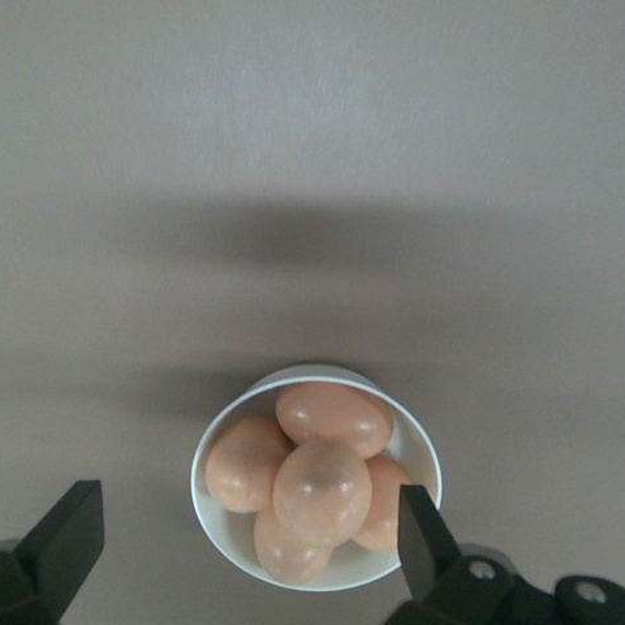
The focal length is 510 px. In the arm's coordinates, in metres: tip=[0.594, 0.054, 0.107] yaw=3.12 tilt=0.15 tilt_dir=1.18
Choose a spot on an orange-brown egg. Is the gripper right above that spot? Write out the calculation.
Orange-brown egg: at (246, 456)
Spot straight below the gripper: (274, 385)
Offset right in the picture: about -0.011 m
Offset up in the picture: about -0.025 m
Picture right, in the arm's axes = (cos(yaw), sin(yaw)) = (cos(3.12), sin(3.12)) = (-1.000, 0.022)
Picture up, in the arm's axes = (-sin(yaw), cos(yaw)) = (-0.022, -1.000)
Move = offset right * picture right + offset up * picture up = -0.011 * (-1.000, 0.022) + (-0.025) * (-0.022, -1.000) = (0.012, 0.025) m
Target = tip + move = (0.594, 0.054) + (0.012, 0.025) = (0.606, 0.079) m
Length of the move = sqrt(0.012^2 + 0.025^2) = 0.028 m
Lined up (within 0.02 m)? 0.028 >= 0.02, so no
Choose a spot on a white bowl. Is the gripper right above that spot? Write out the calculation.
White bowl: at (356, 565)
Spot straight below the gripper: (274, 385)
Offset right in the picture: about 0.042 m
Offset up in the picture: about -0.094 m
Picture right, in the arm's axes = (cos(yaw), sin(yaw)) = (cos(3.12), sin(3.12)) = (-1.000, 0.022)
Picture up, in the arm's axes = (-sin(yaw), cos(yaw)) = (-0.022, -1.000)
Move = offset right * picture right + offset up * picture up = 0.042 * (-1.000, 0.022) + (-0.094) * (-0.022, -1.000) = (-0.040, 0.095) m
Target = tip + move = (0.594, 0.054) + (-0.040, 0.095) = (0.554, 0.149) m
Length of the move = sqrt((-0.040)^2 + 0.095^2) = 0.103 m
Lined up (within 0.02 m)? 0.103 >= 0.02, so no
